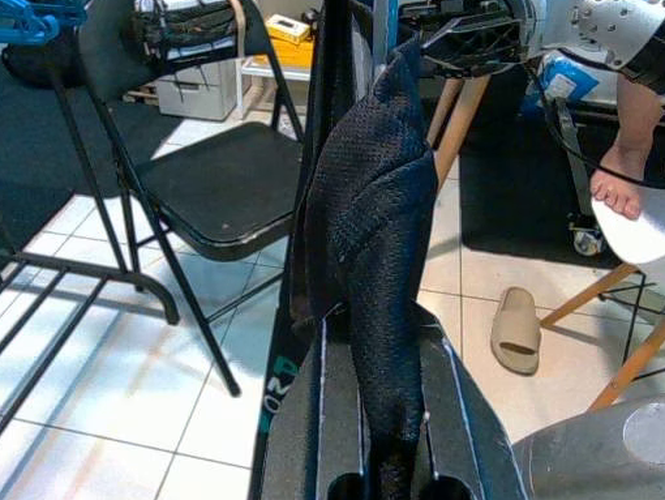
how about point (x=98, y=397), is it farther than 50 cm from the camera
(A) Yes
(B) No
A
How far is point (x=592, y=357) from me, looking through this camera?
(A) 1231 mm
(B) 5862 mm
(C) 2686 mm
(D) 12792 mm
A
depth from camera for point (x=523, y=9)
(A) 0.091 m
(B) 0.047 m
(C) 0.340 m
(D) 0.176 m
C
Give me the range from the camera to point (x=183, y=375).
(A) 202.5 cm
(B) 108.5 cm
B
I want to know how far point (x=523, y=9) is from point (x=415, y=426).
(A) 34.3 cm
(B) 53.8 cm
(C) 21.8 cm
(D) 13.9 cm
A
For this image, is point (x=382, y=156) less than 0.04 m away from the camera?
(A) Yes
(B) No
B
